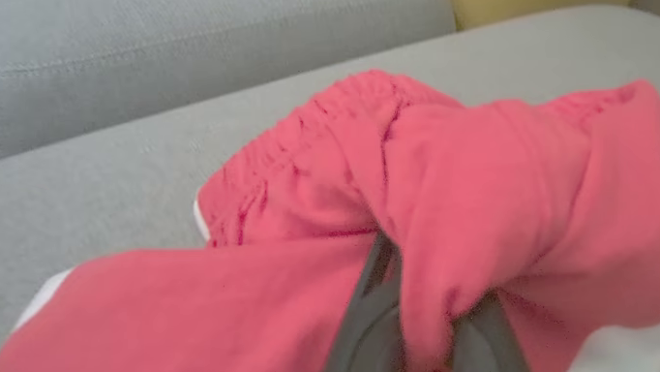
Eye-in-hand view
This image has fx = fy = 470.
Between point column 224, row 87 and point column 32, row 164, the one that lies farther from the camera is point column 224, row 87.
Given point column 100, row 196 and point column 190, row 67, the farther one from the lens is point column 190, row 67.
Taking point column 111, row 204 as the reference, point column 31, row 76 is farther away by 18 cm.
A string stretched from point column 190, row 67 to point column 122, row 24 would measure 7 cm.
